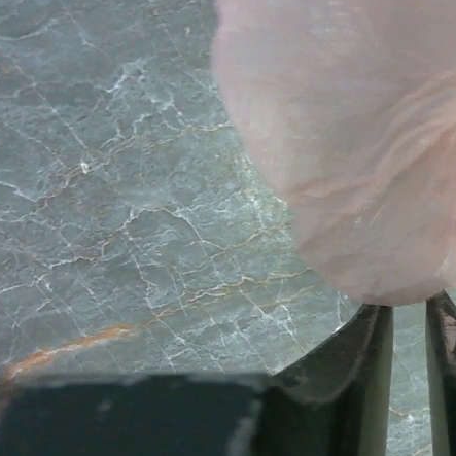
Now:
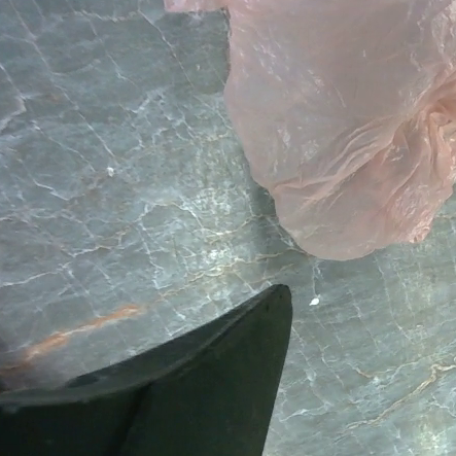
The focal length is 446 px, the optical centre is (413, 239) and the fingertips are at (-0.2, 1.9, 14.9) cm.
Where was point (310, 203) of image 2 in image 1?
[341, 217]
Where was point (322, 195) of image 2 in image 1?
[359, 204]
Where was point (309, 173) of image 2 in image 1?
[336, 172]
